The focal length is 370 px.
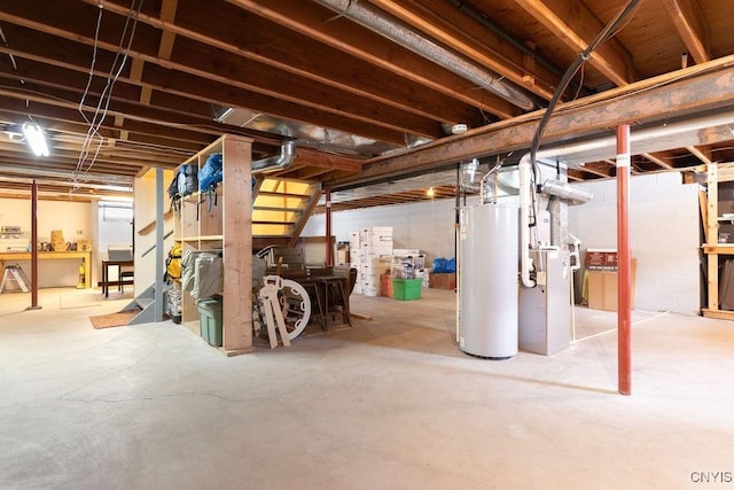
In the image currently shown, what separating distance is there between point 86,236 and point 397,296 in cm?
829

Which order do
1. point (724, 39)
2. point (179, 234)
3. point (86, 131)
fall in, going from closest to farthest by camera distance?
1. point (724, 39)
2. point (86, 131)
3. point (179, 234)

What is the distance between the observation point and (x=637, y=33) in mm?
2438

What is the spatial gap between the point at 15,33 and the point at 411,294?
6.23 meters

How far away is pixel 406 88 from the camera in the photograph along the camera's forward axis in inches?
123

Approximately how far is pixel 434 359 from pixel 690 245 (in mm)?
4987

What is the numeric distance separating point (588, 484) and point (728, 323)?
515 centimetres

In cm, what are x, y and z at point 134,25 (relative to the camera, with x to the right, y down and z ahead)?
(-124, -117, 198)

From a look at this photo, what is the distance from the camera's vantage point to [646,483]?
172 centimetres

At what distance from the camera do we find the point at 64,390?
280cm

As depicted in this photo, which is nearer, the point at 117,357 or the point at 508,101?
the point at 508,101

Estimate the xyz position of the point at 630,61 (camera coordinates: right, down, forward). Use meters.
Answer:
(1.94, -1.35, 2.73)

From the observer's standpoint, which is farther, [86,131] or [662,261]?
[662,261]

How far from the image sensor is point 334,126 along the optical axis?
3693mm

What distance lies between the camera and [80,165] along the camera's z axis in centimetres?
541

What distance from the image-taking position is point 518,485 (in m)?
1.71

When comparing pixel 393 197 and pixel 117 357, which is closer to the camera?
pixel 117 357

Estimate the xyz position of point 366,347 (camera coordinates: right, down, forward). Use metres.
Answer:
(-0.01, 1.09, 3.95)

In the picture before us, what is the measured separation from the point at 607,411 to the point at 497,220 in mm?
1727

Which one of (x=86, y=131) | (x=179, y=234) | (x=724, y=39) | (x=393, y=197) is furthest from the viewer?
(x=393, y=197)

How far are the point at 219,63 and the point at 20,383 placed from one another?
2.94m

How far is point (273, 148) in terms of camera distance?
15.6 ft

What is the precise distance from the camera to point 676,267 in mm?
5816
